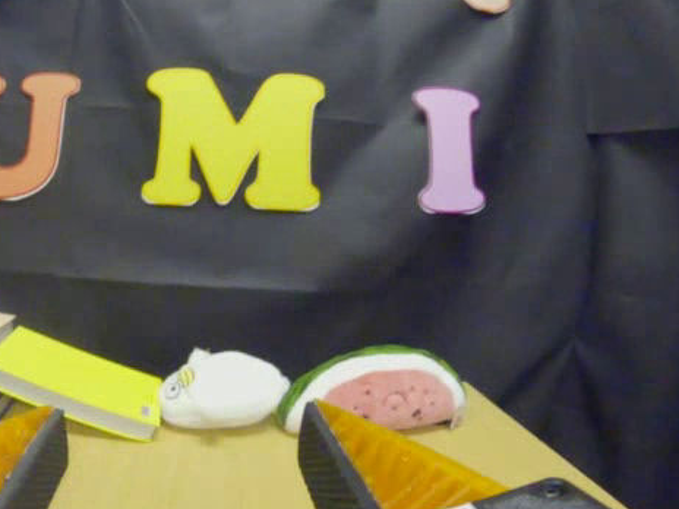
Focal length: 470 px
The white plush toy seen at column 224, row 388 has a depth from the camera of 25 inches.
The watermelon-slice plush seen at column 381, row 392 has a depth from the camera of 27 inches.
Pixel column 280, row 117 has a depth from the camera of 36 inches.
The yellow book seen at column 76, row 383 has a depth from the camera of 22 inches.
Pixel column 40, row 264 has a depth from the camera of 32 inches.
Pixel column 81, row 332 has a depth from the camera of 33 inches.
